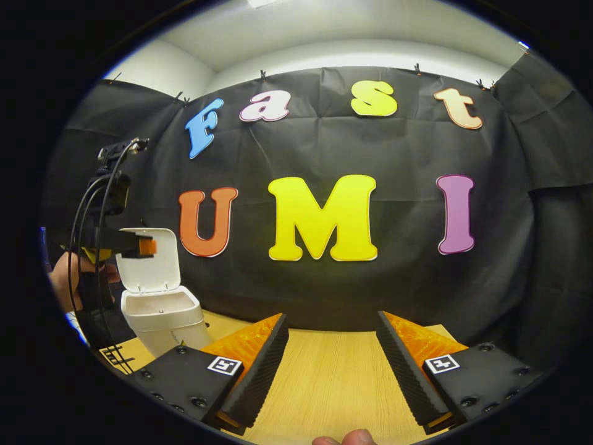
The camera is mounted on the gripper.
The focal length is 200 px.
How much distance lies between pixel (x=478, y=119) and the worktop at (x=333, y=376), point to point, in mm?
Around 1320 mm.
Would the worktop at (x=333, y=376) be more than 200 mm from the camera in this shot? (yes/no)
yes
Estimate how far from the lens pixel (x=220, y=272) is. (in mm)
The depth is 740 mm.
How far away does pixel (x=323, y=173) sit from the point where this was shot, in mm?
Looks like 674 mm.
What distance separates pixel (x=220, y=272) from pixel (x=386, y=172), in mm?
~763 mm
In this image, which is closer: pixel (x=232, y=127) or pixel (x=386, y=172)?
The closer one is pixel (x=386, y=172).
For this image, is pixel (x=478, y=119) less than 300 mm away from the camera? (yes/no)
no
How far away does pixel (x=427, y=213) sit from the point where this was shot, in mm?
Somewhere near 565 mm.
